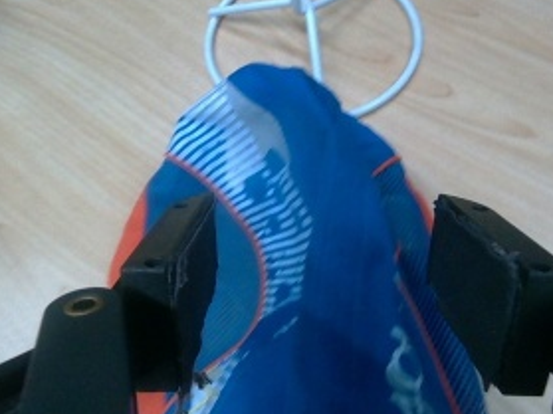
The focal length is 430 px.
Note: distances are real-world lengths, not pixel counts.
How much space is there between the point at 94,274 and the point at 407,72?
0.702 feet

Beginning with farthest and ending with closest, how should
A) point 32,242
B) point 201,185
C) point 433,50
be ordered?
point 433,50 → point 32,242 → point 201,185

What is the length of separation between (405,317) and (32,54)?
307mm

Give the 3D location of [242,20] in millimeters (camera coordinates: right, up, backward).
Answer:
(-23, 126, -291)

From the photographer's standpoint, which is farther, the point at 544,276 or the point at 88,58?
the point at 88,58

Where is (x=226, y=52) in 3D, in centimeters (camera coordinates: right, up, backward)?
(-3.2, 10.1, -28.2)

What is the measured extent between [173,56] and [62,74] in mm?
76

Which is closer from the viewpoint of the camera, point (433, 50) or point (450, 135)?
point (450, 135)

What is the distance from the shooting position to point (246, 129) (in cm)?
18.5

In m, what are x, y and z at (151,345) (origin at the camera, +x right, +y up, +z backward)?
(-0.022, -0.024, -0.075)

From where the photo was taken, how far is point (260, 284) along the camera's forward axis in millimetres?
191

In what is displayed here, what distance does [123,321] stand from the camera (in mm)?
64

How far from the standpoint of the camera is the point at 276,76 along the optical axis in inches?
6.45

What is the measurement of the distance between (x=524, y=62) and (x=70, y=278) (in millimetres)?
290

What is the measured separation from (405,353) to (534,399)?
0.397 feet

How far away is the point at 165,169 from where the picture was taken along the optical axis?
196 millimetres

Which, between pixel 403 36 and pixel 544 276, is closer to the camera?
pixel 544 276

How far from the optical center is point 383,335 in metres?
0.113

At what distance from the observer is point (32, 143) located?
269mm

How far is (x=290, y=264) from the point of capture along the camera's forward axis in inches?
7.16

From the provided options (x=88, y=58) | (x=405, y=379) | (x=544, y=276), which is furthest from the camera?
(x=88, y=58)

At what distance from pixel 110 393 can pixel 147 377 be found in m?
0.026

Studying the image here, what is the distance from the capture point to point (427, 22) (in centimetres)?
27.6
